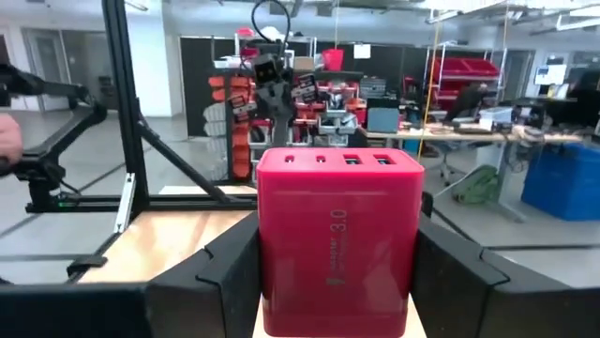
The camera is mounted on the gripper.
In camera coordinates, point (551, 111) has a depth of 347.7 cm.
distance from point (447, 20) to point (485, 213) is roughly 283.5 cm
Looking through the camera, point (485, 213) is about 260.0 cm away.
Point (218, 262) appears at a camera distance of 6.8 cm.
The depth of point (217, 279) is 6.1 cm.
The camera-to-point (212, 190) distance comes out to 80.3 cm.
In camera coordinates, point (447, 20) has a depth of 407.1 cm.
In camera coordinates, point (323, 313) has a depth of 8.9 cm.
